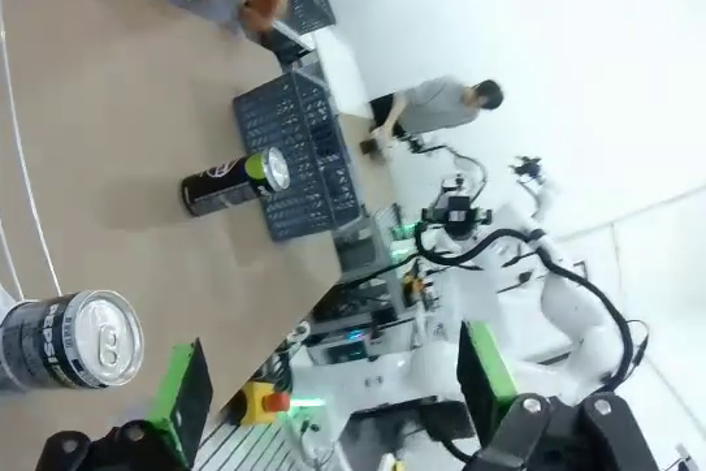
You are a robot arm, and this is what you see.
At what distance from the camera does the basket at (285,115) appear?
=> 80.5 cm from the camera.
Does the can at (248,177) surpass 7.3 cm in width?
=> No
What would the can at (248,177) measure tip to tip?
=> It's about 14.6 cm long.
